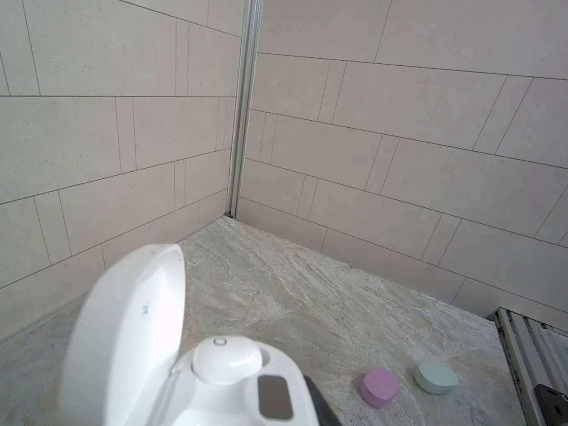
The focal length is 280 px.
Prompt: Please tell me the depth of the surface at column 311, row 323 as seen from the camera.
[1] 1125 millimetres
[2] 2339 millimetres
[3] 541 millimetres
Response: 3

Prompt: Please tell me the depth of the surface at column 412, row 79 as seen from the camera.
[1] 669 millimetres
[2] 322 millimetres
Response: 1

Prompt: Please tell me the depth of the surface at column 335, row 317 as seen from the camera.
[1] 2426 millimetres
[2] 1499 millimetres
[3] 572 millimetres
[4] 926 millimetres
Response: 3

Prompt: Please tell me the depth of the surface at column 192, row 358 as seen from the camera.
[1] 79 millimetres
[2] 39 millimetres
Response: 1

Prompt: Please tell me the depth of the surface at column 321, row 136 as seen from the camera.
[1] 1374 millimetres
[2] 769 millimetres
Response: 2

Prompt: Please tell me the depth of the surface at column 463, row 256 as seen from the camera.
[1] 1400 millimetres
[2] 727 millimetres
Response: 2

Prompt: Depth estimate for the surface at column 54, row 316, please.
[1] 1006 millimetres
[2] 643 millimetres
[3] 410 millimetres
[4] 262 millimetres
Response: 3

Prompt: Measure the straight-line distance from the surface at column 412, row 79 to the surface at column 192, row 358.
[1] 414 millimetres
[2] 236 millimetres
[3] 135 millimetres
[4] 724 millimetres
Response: 4

